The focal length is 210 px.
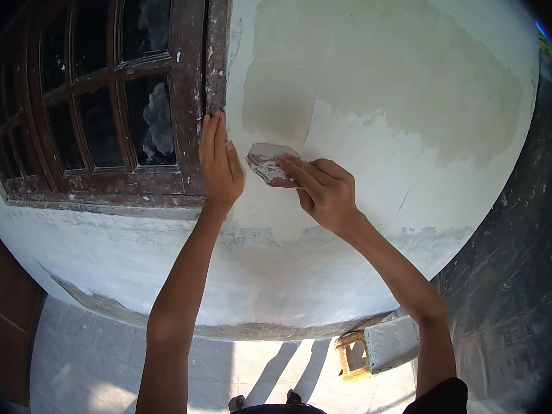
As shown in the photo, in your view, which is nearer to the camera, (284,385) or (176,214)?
(176,214)

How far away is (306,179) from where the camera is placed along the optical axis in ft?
0.858

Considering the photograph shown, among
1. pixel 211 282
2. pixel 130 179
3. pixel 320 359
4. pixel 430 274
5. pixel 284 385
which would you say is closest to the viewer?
pixel 130 179

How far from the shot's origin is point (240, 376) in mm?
1012

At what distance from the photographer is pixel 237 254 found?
1.717ft

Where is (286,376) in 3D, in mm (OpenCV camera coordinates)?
(79, 1088, 1036)

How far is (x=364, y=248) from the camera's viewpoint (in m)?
0.290

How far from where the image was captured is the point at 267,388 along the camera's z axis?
3.153 feet

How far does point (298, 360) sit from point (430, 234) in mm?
1161

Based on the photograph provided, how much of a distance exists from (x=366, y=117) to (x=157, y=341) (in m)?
0.444

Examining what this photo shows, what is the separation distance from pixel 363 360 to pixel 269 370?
662 mm

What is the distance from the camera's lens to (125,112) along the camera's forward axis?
0.297 meters

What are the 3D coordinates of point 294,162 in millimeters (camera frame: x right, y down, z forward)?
(25, -60, 281)

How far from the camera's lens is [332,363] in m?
1.109

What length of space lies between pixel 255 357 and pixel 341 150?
4.444 ft

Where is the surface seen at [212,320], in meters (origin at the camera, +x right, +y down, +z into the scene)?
(-0.308, 0.556, 0.900)

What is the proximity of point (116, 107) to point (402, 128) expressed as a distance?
1.750 ft

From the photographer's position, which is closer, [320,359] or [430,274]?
[430,274]

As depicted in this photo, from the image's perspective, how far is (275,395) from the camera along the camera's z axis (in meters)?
0.920

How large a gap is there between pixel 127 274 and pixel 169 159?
1.691 ft

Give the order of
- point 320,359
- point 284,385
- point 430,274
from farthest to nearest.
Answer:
1. point 320,359
2. point 284,385
3. point 430,274

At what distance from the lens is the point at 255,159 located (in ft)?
0.910

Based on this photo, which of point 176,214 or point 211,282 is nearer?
point 176,214
